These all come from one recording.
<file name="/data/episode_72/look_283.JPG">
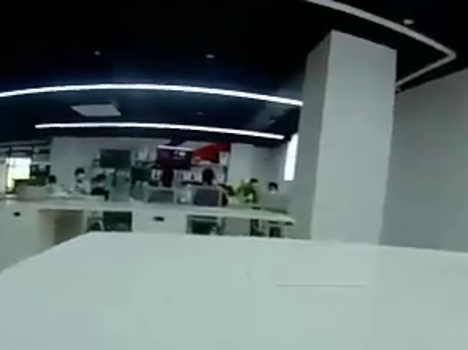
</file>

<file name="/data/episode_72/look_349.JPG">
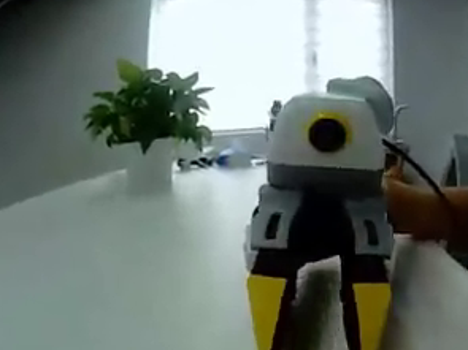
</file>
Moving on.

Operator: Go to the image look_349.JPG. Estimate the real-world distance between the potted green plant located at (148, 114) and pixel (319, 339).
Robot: 2.8ft
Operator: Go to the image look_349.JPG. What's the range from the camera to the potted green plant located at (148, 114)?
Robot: 3.0ft
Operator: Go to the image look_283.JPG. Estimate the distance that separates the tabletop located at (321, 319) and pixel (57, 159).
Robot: 21.2ft
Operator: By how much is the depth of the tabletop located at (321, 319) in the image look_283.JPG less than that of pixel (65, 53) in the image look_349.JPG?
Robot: 7.2ft
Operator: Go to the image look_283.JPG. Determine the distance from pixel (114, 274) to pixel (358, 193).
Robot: 9.3ft
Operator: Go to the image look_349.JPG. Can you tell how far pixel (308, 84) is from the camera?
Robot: 7.7ft
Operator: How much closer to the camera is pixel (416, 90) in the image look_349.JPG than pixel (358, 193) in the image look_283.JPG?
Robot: 2.8ft
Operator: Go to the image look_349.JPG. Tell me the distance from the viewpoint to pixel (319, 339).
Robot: 0.6ft
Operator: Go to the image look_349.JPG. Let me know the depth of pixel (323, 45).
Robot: 7.6ft
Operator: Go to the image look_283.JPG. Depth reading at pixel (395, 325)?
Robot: 1.1ft
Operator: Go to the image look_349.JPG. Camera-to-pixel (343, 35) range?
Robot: 7.4ft
